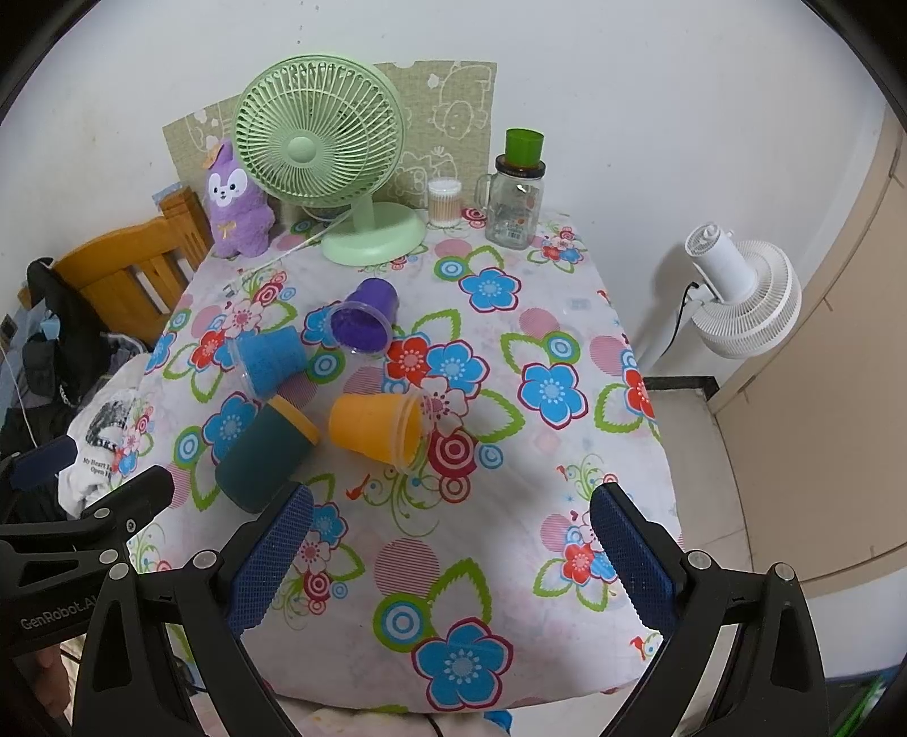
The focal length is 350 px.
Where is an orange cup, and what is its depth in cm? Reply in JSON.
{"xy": [377, 424], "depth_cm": 29.0}
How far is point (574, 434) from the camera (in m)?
0.355
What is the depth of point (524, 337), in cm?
42.4
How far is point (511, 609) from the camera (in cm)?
26.3
